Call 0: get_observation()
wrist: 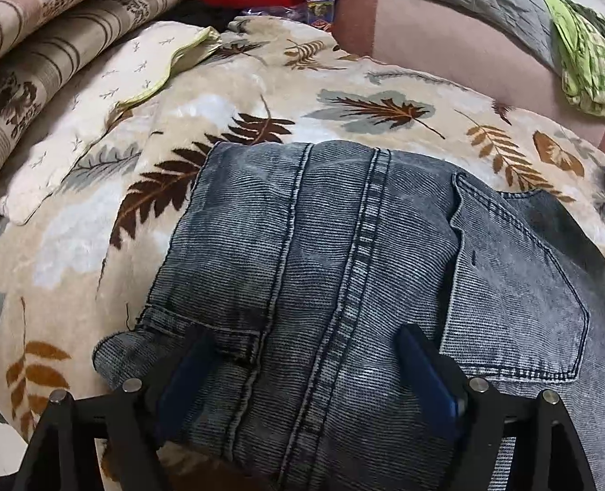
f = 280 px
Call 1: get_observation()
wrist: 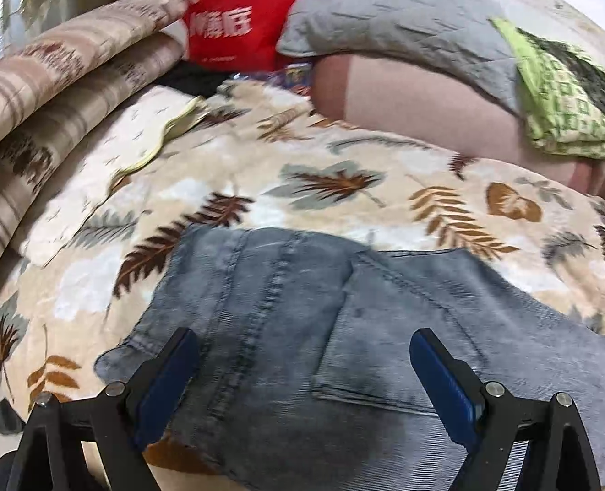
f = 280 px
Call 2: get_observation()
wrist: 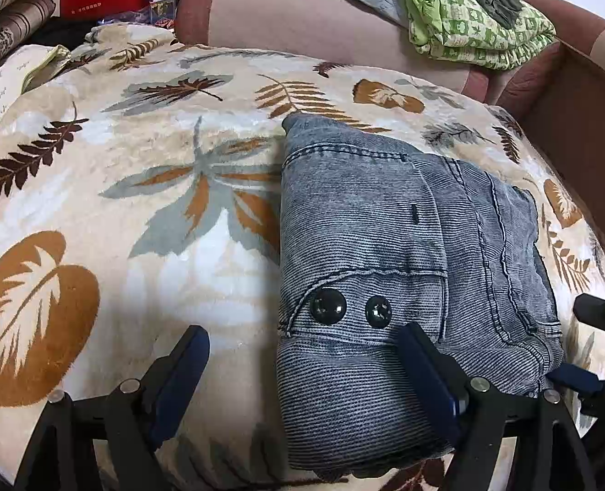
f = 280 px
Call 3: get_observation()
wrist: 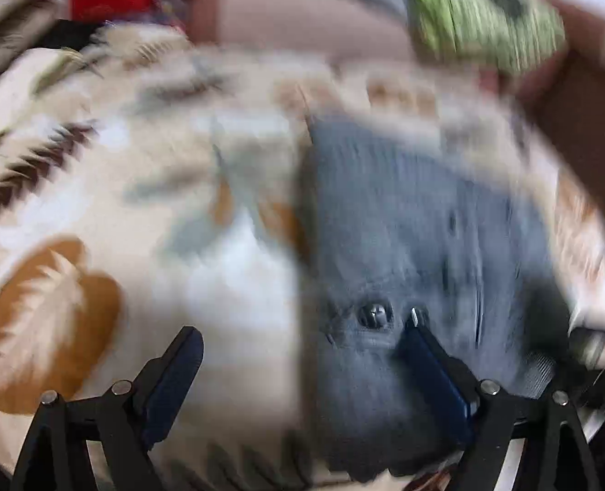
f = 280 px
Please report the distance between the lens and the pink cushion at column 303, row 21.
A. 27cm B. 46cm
B
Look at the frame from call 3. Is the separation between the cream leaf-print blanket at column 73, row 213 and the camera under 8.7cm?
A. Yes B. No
B
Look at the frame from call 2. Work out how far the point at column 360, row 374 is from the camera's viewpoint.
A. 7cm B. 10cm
B
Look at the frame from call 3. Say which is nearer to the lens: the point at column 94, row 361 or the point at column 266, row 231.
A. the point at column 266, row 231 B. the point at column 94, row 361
B
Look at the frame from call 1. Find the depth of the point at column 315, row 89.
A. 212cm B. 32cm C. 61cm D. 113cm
C
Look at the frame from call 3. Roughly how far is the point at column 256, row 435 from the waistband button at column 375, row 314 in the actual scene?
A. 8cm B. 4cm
A
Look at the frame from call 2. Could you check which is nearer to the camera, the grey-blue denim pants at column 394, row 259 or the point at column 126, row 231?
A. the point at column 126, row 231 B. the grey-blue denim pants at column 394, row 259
B
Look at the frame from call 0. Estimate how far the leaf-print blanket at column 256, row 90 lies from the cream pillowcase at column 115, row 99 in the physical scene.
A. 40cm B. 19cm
B
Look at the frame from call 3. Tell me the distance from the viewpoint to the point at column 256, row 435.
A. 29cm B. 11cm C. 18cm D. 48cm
B
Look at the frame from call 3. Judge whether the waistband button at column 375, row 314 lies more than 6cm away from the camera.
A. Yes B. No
A
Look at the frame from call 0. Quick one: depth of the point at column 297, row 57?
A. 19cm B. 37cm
B
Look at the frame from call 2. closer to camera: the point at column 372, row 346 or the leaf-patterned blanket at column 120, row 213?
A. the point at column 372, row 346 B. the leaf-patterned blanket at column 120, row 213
A
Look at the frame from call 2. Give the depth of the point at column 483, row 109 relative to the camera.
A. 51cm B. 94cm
A
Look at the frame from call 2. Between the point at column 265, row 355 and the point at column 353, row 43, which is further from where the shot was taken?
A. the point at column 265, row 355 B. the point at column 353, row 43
B
